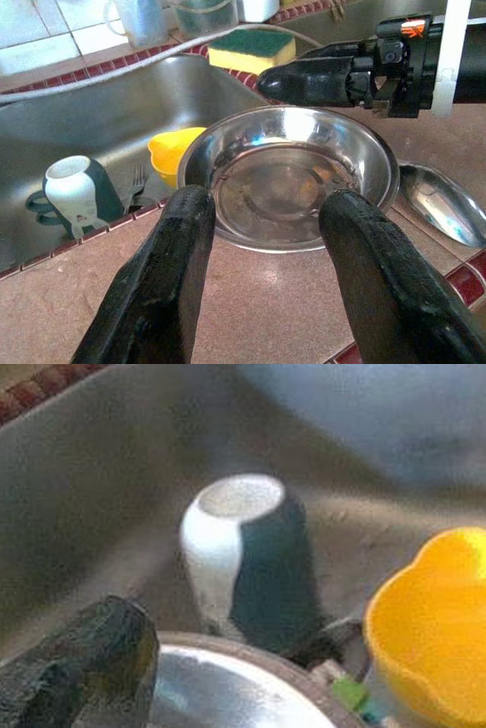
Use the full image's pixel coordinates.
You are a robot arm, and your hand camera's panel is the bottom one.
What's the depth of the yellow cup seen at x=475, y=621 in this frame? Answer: 33.3 centimetres.
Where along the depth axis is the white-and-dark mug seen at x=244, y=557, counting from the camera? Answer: 38.8 centimetres.
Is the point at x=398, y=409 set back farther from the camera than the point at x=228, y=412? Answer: Nope.
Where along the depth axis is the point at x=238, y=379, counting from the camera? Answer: 49.9 centimetres.
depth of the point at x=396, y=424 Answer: 43.6 centimetres.
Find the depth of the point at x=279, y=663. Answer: 15.5 centimetres.
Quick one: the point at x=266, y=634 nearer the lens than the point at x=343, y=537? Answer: Yep.
